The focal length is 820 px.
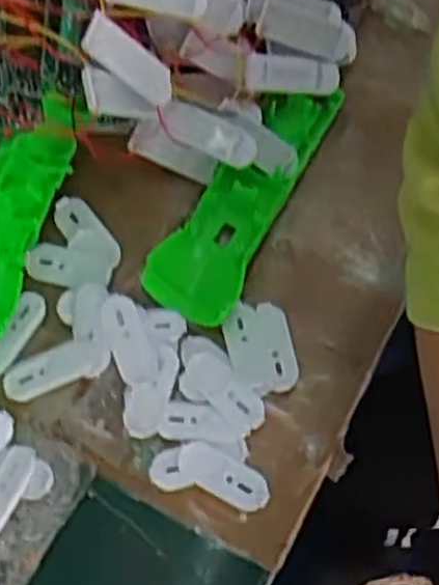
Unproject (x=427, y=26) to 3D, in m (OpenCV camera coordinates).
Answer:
(0.134, -0.173, 0.517)

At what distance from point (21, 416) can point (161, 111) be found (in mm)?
175

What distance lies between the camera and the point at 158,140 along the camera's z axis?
17.50 inches

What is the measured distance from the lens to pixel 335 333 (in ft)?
1.48

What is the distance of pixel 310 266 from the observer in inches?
18.19

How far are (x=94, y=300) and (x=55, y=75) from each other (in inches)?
4.63

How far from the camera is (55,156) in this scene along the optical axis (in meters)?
0.43

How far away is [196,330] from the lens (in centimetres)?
44.9

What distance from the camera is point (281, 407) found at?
0.43 metres

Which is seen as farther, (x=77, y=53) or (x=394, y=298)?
(x=394, y=298)

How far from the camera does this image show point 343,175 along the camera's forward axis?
481 mm

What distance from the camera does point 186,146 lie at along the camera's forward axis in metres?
0.45

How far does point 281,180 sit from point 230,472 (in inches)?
6.48

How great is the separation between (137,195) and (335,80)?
5.33 inches

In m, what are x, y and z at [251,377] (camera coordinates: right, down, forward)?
(0.017, 0.044, 0.435)

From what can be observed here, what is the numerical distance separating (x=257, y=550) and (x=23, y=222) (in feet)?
0.68

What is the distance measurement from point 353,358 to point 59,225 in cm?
18.0

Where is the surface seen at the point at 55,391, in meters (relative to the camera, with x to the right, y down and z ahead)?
(-0.085, 0.051, 0.431)

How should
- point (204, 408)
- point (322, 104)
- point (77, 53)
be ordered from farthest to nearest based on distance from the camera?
point (322, 104)
point (204, 408)
point (77, 53)

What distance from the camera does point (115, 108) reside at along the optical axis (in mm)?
415

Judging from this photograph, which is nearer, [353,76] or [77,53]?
[77,53]

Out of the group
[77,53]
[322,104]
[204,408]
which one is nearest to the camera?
[77,53]
